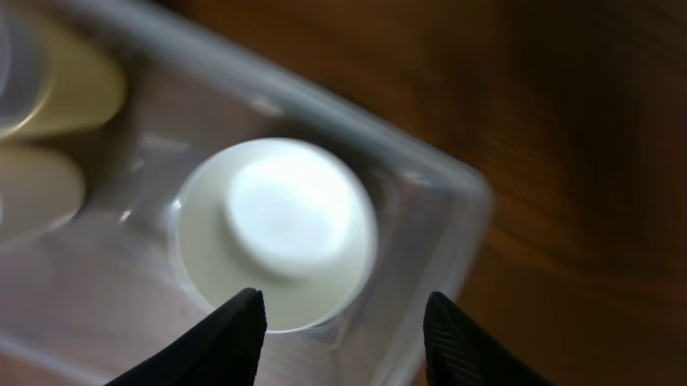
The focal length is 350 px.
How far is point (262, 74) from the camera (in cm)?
26.5
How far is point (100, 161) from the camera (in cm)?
26.8
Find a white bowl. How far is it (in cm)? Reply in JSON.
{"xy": [275, 225], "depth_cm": 27.2}
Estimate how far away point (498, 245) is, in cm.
28.5
